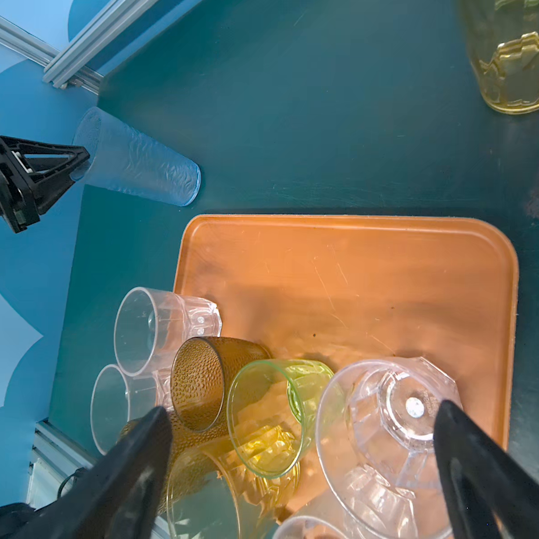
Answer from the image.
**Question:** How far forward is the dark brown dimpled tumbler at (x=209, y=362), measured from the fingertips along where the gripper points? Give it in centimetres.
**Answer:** 13.9 cm

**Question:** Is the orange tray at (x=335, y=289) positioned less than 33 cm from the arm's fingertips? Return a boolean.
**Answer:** true

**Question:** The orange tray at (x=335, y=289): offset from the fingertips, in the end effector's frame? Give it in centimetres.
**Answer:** 4.3 cm to the right, 7.7 cm down and 18.1 cm forward

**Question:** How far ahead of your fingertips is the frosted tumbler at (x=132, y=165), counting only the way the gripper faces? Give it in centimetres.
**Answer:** 29.9 cm

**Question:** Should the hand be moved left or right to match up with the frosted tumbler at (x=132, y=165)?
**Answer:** left

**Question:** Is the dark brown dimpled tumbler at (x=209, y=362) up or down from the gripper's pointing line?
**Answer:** down

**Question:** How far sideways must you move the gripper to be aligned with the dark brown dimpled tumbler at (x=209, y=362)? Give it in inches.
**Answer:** 2.9 in to the left

